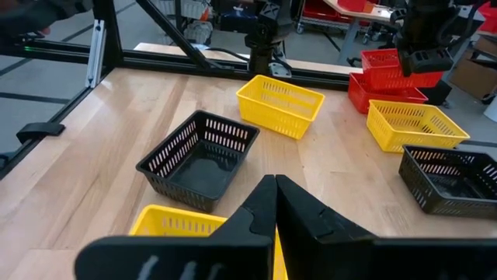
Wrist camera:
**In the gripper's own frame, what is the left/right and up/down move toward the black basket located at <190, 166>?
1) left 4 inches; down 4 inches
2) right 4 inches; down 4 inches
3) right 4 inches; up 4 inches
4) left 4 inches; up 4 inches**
1)

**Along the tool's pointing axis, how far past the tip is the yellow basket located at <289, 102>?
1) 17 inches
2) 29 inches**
1)

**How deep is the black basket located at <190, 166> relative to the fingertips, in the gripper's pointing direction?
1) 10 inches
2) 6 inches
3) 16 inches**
1)

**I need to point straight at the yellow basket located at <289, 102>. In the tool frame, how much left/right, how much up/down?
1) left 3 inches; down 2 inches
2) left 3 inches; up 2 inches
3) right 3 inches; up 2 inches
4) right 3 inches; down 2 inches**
4)

